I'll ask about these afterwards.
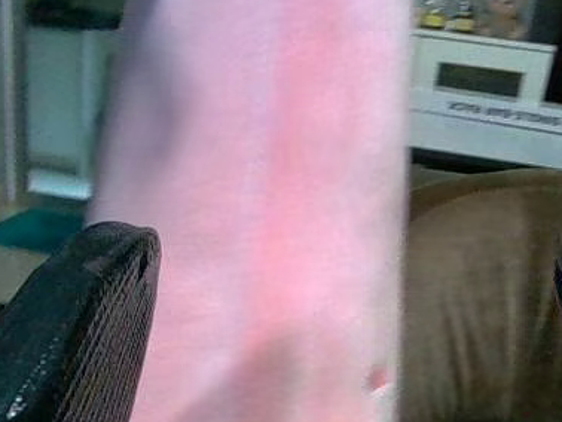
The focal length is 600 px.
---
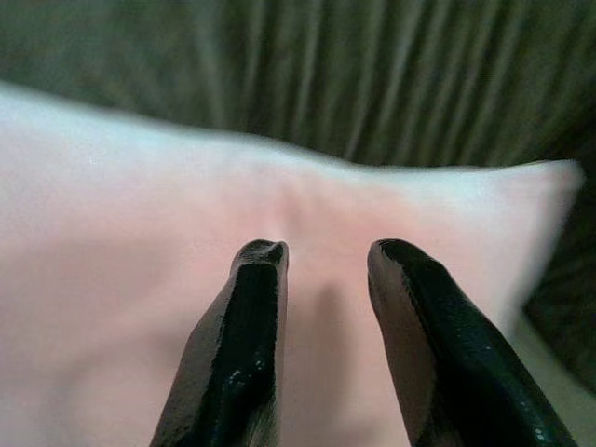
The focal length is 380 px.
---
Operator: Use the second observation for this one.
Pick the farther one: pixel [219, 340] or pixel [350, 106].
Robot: Pixel [350, 106] is farther.
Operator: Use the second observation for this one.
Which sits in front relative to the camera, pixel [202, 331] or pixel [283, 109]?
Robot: The closer one is pixel [202, 331].
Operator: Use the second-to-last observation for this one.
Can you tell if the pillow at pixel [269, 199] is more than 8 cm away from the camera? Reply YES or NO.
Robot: YES
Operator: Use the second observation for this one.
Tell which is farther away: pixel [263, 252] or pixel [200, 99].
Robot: Pixel [200, 99] sits farther back.
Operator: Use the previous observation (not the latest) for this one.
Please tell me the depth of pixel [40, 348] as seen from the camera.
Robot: Estimated at 6.4 cm.
